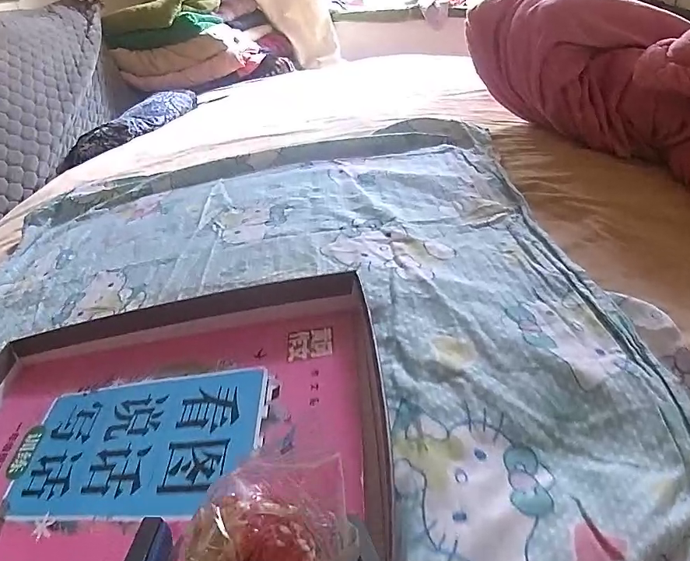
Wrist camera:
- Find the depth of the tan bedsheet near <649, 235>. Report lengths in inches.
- 16 in.
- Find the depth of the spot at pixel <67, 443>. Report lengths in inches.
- 10 in.
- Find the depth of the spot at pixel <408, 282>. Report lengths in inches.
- 14 in.
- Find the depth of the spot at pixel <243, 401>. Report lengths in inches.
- 11 in.
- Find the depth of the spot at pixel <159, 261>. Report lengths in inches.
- 18 in.
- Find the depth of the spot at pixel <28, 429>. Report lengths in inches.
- 11 in.
